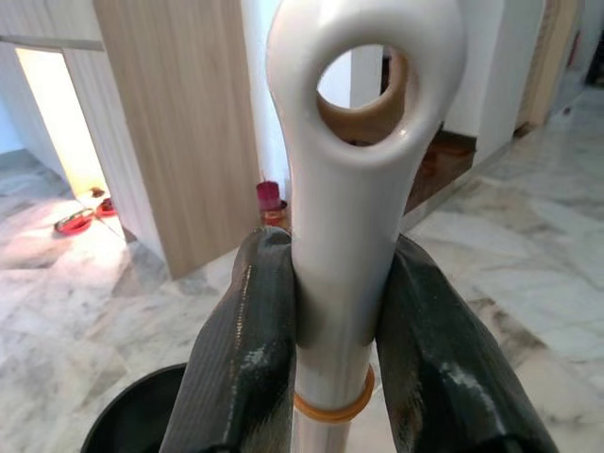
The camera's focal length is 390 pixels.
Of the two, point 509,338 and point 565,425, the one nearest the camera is point 565,425.
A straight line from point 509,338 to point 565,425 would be 0.241 meters long.
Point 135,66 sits 0.999 meters from the camera.
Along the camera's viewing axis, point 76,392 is 0.975 meters out.
